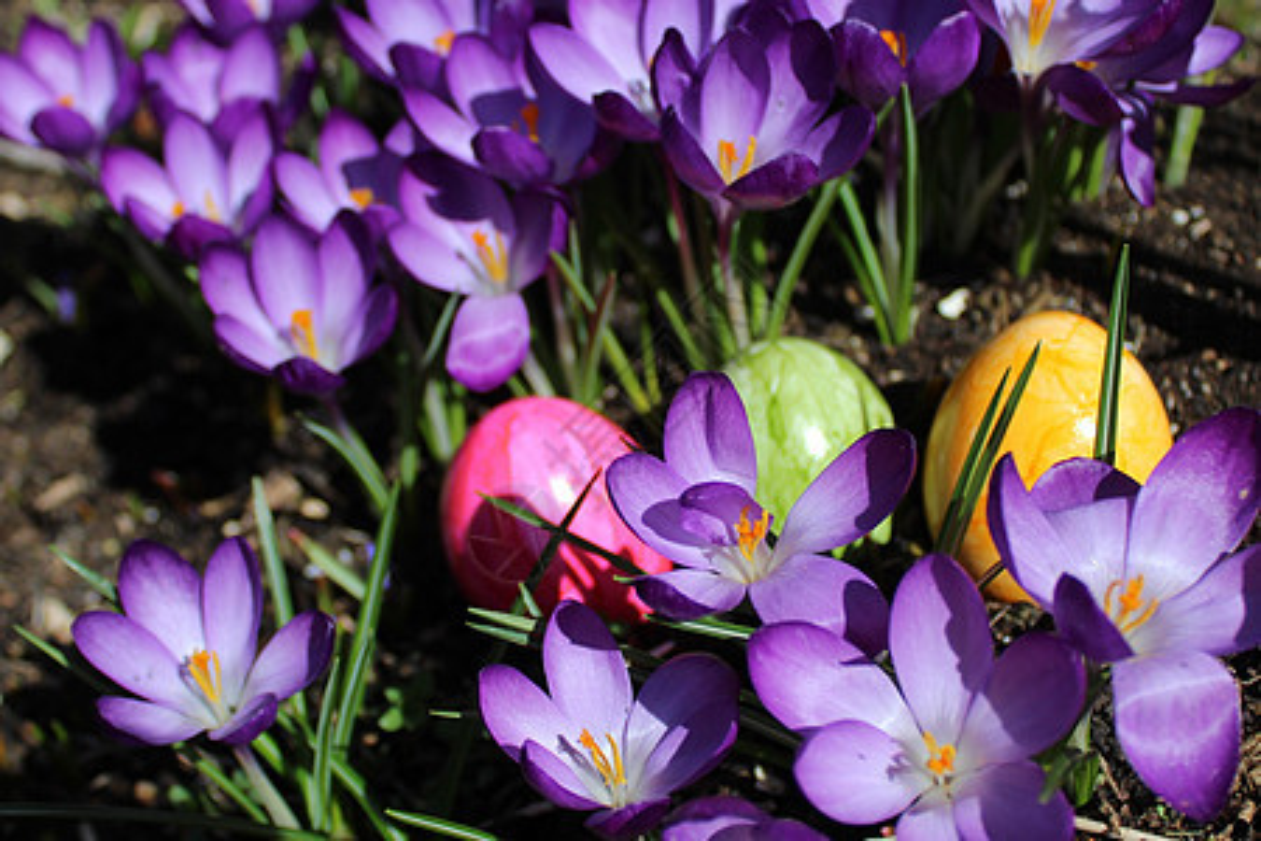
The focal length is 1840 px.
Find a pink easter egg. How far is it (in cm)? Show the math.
Pixel: (547, 489)
Endpoints: (500, 405), (609, 618)
Apparent size = sqrt((609 - 500)**2 + (618 - 405)**2) = 239 px
Physical size ~ 4.7 cm
Distance = focal length * physical size / apparent size = 1840 * 4.7 / 239 = 36.2 cm
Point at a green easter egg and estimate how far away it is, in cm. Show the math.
Pixel: (802, 416)
Endpoints: (794, 337), (875, 539)
Apparent size = sqrt((875 - 794)**2 + (539 - 337)**2) = 218 px
Physical size ~ 4.2 cm
Distance = focal length * physical size / apparent size = 1840 * 4.2 / 218 = 35.4 cm
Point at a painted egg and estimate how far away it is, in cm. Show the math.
Pixel: (1038, 419)
Endpoints: (928, 517), (1127, 351)
Apparent size = sqrt((1127 - 928)**2 + (517 - 351)**2) = 259 px
Physical size ~ 4.8 cm
Distance = focal length * physical size / apparent size = 1840 * 4.8 / 259 = 34.1 cm
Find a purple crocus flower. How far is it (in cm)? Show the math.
Pixel: (738, 528)
Endpoints: (609, 466), (884, 601)
Apparent size = sqrt((884 - 609)**2 + (601 - 466)**2) = 306 px
Physical size ~ 5.1 cm
Distance = focal length * physical size / apparent size = 1840 * 5.1 / 306 = 30.7 cm
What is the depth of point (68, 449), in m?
0.475
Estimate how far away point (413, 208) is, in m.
0.388
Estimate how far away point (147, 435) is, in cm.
47.4
